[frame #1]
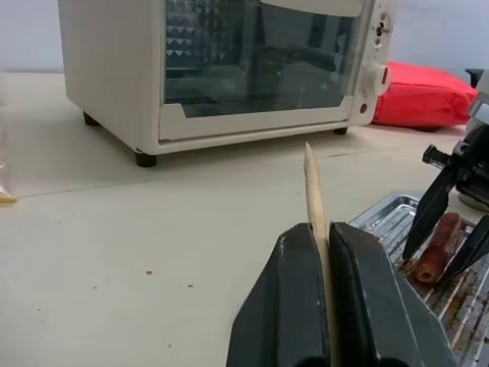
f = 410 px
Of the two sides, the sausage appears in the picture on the right.
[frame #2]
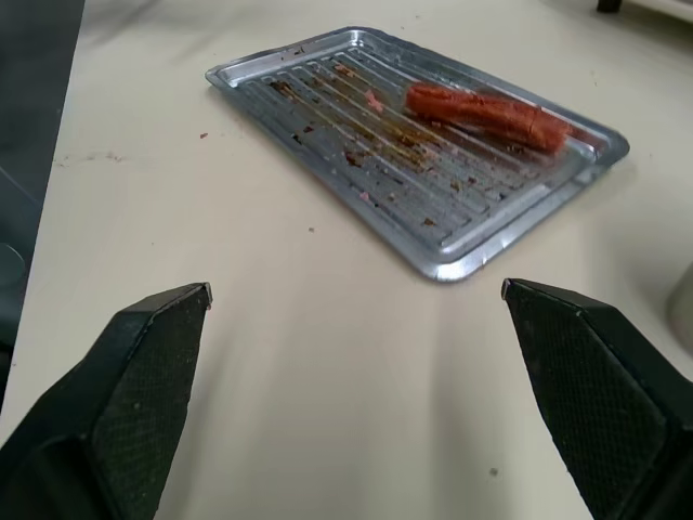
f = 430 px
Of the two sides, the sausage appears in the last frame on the right.
